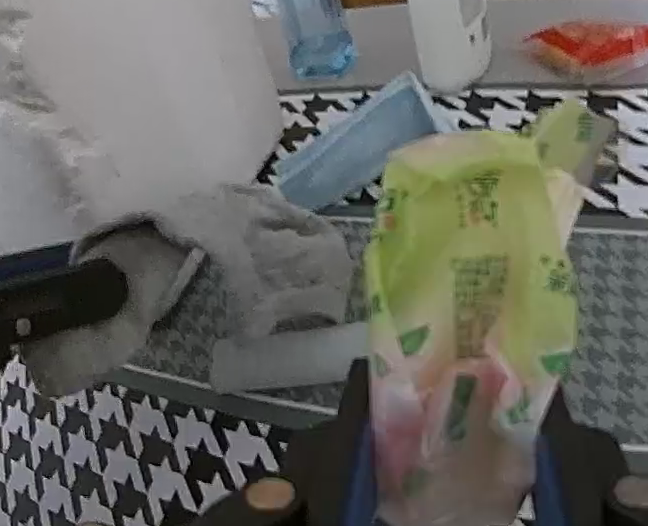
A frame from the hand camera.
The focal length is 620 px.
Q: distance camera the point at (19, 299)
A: 16.0 centimeters.
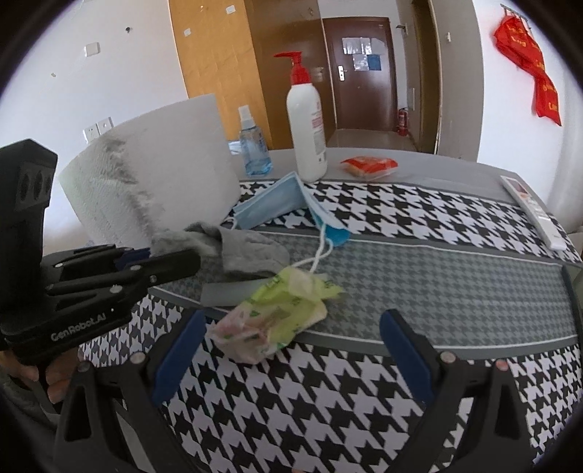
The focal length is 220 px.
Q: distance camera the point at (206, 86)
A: 113.2 centimeters.
